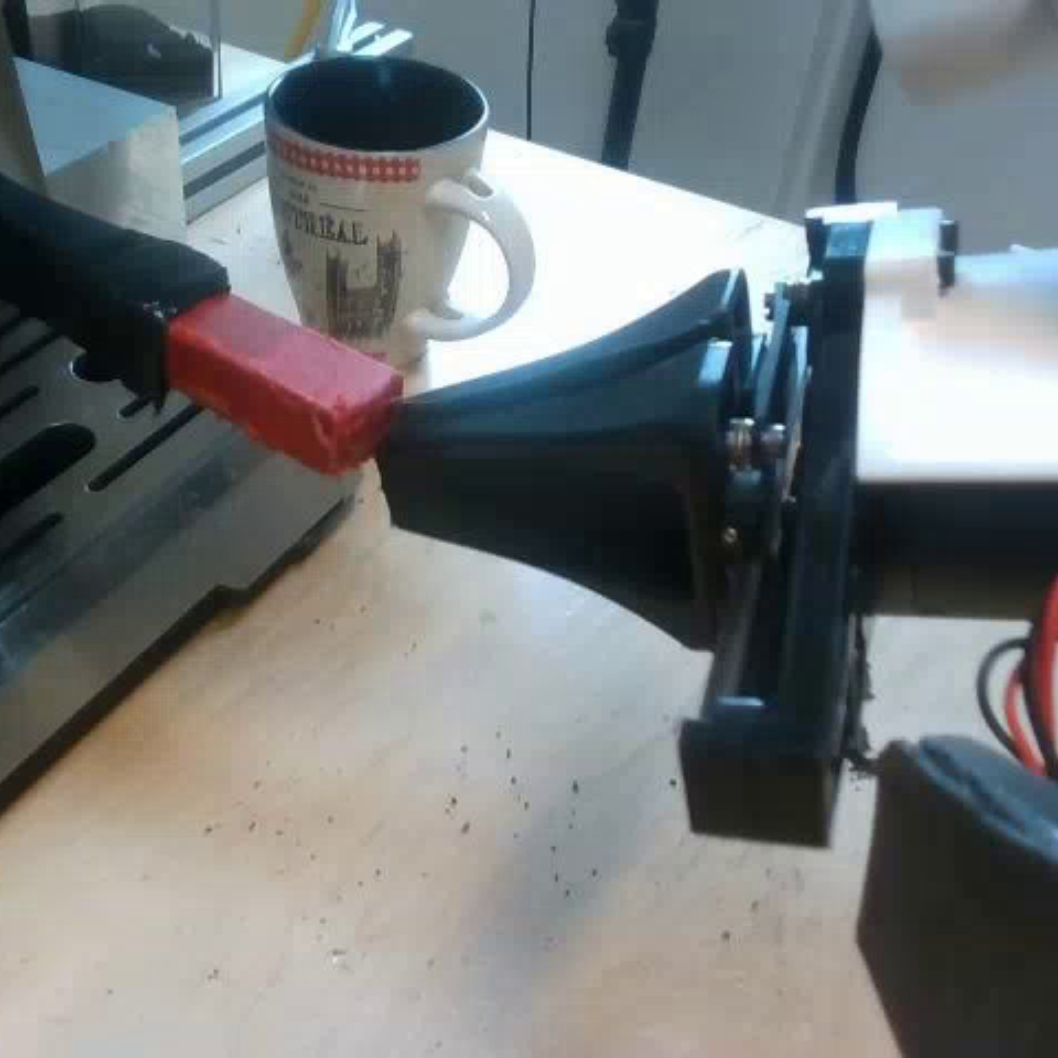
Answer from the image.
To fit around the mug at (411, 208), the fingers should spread 0.082 m.
